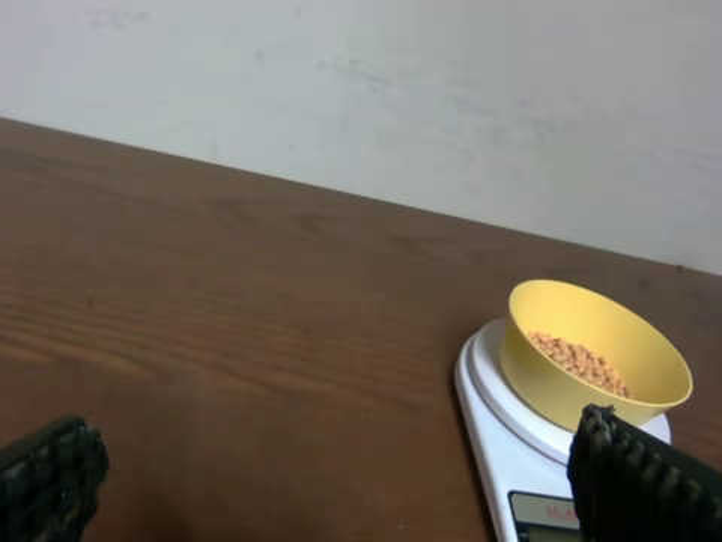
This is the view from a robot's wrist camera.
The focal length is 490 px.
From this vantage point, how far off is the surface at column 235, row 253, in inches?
17.2 in

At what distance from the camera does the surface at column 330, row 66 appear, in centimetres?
54.3 cm

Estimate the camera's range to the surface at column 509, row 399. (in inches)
12.5 in

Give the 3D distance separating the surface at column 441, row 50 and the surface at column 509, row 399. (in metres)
0.399 m

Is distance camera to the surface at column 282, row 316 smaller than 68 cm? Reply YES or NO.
YES

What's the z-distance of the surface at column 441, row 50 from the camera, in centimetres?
54.6 cm

